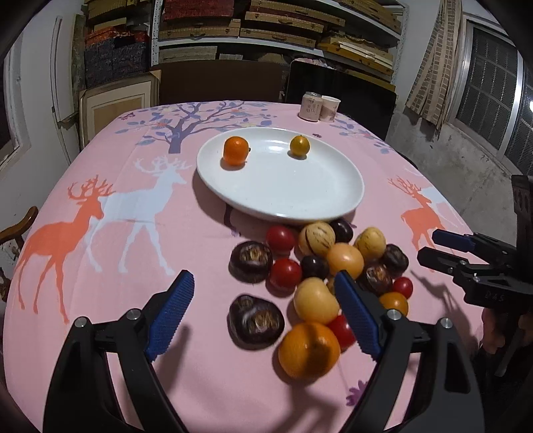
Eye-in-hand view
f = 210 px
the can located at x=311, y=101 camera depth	21.4 inches
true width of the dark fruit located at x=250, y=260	1.5 inches
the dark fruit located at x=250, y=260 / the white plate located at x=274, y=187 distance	5.6 inches
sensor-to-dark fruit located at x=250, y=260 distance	7.3 inches
